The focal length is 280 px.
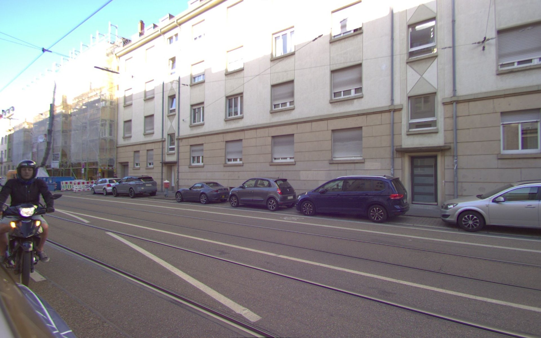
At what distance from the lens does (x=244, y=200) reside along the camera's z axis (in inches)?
553

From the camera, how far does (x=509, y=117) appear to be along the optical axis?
36.2 ft

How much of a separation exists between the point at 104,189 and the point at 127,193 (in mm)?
4202

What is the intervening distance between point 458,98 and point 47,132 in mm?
47739

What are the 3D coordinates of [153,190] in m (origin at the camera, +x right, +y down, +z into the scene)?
(-8.55, 1.64, 21.34)

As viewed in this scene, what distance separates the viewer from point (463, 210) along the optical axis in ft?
27.8

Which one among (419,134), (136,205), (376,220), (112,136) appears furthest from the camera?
(112,136)

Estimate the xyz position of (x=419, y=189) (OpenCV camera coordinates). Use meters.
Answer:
(7.15, 0.99, 13.16)

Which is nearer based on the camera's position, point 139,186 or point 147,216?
point 147,216

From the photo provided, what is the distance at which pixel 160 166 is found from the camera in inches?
1002

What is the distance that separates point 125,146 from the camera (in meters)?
29.3

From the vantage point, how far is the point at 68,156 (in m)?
34.4

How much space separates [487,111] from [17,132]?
66.4 m

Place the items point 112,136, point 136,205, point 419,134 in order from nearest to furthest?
point 419,134 → point 136,205 → point 112,136

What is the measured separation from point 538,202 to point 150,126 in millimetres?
27174

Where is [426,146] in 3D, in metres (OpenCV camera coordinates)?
(7.11, -0.95, 12.47)

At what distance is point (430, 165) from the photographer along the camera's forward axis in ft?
42.3

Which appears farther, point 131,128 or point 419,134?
point 131,128

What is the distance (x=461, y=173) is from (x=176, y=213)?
11862 mm

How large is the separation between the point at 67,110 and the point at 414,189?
146 feet

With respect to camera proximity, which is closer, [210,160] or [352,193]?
[352,193]

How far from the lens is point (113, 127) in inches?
1231

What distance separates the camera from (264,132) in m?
18.2
